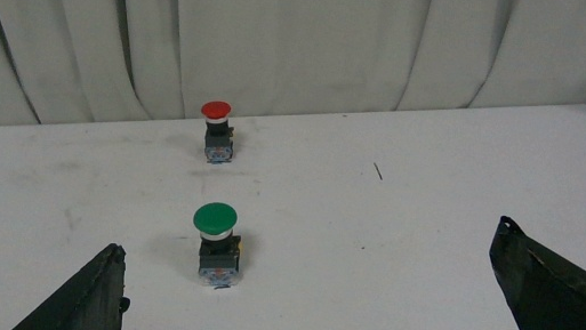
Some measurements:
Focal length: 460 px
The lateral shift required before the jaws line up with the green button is 4.4 cm to the left.
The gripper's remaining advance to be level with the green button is 23.2 cm.
